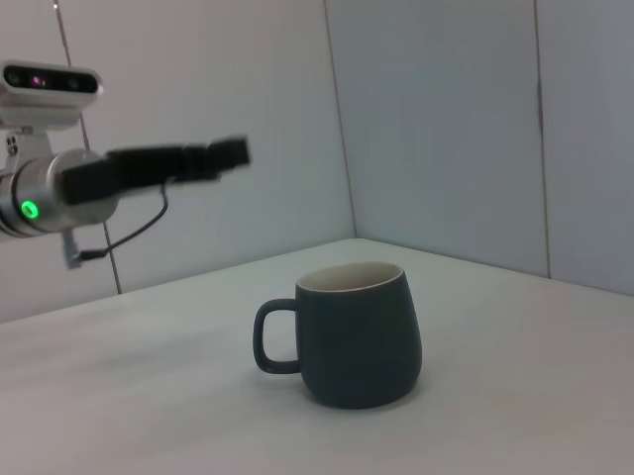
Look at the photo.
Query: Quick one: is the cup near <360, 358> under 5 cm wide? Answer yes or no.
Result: no
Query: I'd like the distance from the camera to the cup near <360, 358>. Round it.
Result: 42 cm
